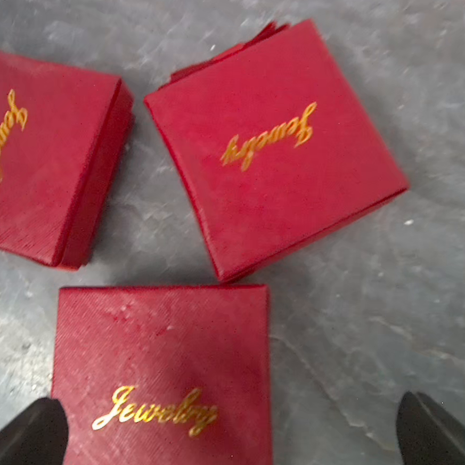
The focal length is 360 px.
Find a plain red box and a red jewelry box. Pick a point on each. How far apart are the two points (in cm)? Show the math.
Plain red box: pixel (267, 204), depth ≈ 14.4 cm
Red jewelry box: pixel (1, 176), depth ≈ 15.6 cm
Offset across the image ≈ 11.6 cm
Depth offset = 15.6 − 14.4 = 1.2 cm
Straight-line distance = √(offset across the image² + depth offset²) = √(11.6² + 1.2²) = 11.7 cm
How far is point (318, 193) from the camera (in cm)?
14.4
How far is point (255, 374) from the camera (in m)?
0.134
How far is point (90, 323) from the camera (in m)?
0.142
